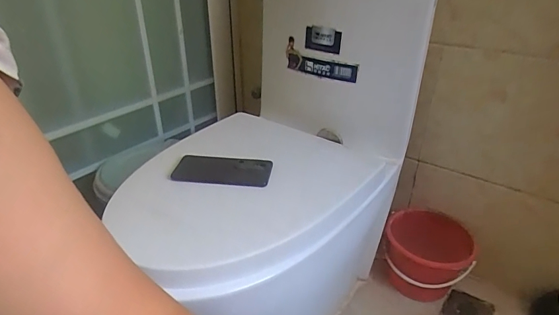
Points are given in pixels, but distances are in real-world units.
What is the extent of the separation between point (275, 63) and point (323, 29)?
0.801ft

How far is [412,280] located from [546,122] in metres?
0.47

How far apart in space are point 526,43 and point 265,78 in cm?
60.5

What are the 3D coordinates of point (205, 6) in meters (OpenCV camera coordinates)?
(-0.223, -0.453, 1.120)

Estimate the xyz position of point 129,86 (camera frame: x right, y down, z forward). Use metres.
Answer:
(-0.403, -0.191, 1.004)

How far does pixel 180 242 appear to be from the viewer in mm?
517

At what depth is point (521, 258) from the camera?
911mm

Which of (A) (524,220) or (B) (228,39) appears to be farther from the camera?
(B) (228,39)

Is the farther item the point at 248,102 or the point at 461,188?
the point at 248,102

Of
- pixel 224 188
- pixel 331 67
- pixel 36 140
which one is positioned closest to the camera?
pixel 36 140

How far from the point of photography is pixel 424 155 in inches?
38.65

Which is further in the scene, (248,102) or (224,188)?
(248,102)

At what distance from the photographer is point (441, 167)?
97.0cm

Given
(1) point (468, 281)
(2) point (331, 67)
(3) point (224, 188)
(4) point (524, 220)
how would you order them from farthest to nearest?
(1) point (468, 281) → (4) point (524, 220) → (2) point (331, 67) → (3) point (224, 188)

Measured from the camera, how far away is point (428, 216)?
0.99 metres

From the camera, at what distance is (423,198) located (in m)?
1.01

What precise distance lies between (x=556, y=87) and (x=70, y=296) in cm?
90.3

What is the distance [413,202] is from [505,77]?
0.39m

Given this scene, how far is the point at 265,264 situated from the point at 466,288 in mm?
759

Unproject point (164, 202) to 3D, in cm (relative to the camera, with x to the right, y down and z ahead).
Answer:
(-17.8, 7.0, 57.5)

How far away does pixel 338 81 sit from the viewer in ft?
2.50

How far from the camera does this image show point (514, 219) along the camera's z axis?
0.89 meters

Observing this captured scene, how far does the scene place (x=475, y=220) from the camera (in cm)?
94.5
